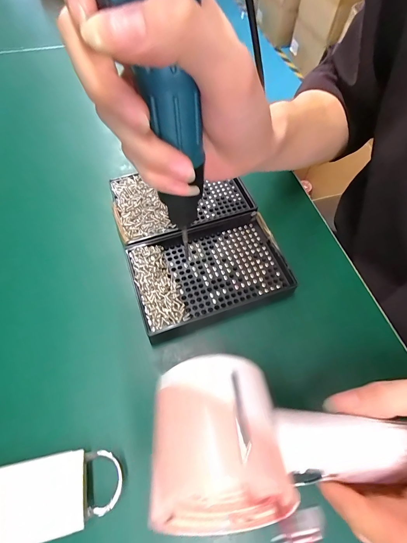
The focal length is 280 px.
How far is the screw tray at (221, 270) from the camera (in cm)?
25.1
